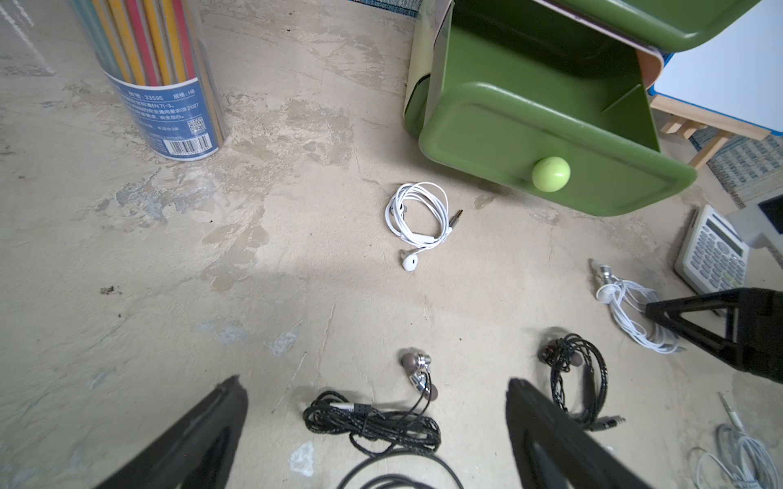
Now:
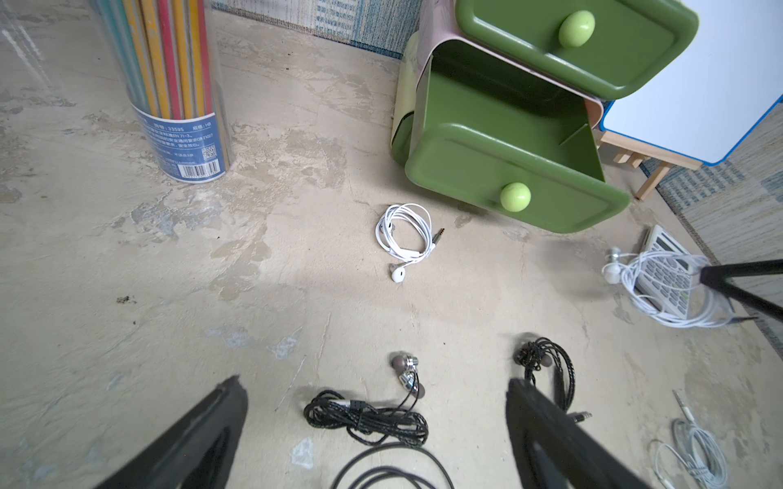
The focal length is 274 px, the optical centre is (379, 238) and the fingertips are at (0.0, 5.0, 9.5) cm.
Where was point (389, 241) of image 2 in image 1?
[400, 225]
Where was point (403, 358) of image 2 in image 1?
[414, 356]
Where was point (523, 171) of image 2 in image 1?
[561, 142]
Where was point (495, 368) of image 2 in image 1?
[517, 367]
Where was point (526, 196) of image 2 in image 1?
[564, 173]
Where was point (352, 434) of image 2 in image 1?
[354, 442]
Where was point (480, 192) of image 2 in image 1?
[508, 168]
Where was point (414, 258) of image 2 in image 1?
[428, 244]
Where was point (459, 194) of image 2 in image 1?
[482, 172]
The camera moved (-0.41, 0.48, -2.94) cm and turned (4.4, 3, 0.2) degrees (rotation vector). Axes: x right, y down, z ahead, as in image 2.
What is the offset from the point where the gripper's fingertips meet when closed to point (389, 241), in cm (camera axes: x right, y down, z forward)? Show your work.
Match in image 1: (400, 225)
Lens distortion: small
Without the rotation = (400, 225) rotated by (-4.4, -3, -0.2) degrees = (386, 246)
Parallax in y = 246 - 241 = 5 px, too small to triangulate
Depth by eye ≈ 28.3 cm
Right of the camera = (x - centre x) * depth / focal length = (389 - 379) * 28.3 / 274 = 1.0 cm
Down from the camera = (y - centre y) * depth / focal length = (241 - 238) * 28.3 / 274 = 0.3 cm
From the fingertips = (right, down, depth) - fingertips = (1.0, 0.3, 28.3) - (0.0, 5.0, 9.5) = (1.0, -4.7, 18.8) cm
Would the fingertips close on that exact spot? no
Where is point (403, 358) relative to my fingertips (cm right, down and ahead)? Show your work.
Match in image 1: (414, 356)
Lens distortion: small
Without the rotation = (414, 356) rotated by (-4.4, -3, -0.2) degrees = (401, 381)
Parallax in y = 381 - 358 = 23 px
Pixels from centre = 381 - 238 = 143 px
Depth = (focal length * move down - pixels from centre * move ahead) / parallax = (274 * 0.48 - 143 * (-2.94)) / 23 = (131.52 - (-420.42)) / 23 = 551.94 / 23 = 24.0 cm
Right of the camera ≈ 2.1 cm
Down from the camera ≈ 9.9 cm
From the fingertips = (right, down, depth) - fingertips = (2.1, 9.9, 24.0) - (0.0, 5.0, 9.5) = (2.1, 4.9, 14.5) cm
Would the fingertips close on that exact spot? no
